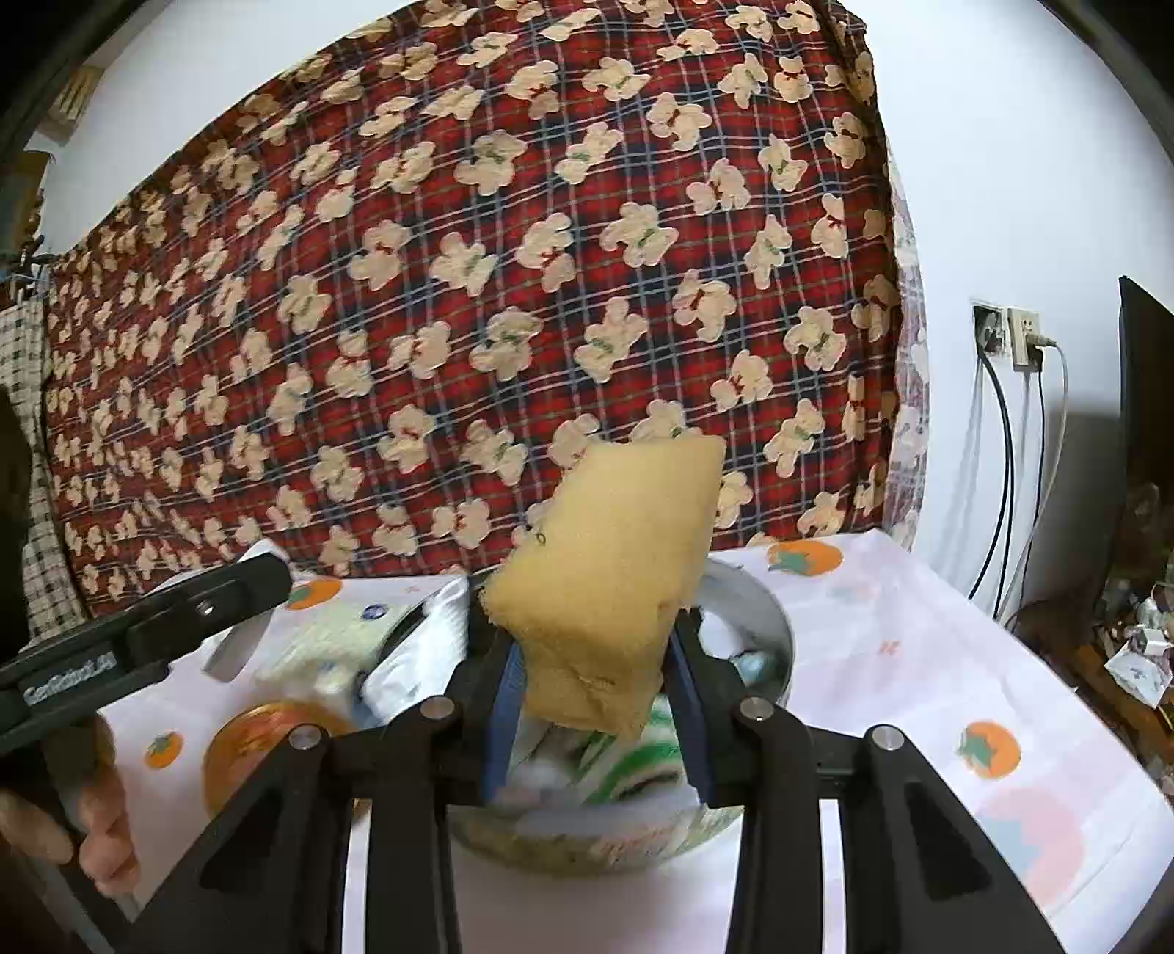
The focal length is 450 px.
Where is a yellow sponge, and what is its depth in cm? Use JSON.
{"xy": [593, 594], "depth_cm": 9.6}
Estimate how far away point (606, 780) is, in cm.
15.8
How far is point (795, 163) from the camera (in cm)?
36.6
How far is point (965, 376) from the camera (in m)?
0.44
